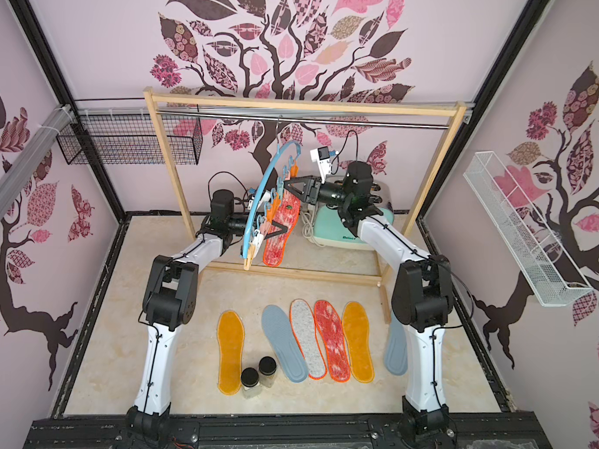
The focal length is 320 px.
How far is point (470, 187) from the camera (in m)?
0.923
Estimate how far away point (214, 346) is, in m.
0.904
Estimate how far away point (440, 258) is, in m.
0.593
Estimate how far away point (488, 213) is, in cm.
85.8
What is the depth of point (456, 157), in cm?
105.6
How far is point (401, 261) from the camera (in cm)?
60.9
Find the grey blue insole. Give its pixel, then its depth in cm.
(275, 319), 95.4 cm
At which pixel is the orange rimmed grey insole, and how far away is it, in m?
(301, 314), 0.956 m
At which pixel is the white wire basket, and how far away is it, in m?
(510, 216), 0.846 m
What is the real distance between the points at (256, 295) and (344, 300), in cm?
28.0
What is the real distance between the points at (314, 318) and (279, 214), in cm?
33.2
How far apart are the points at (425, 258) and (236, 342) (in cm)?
55.2
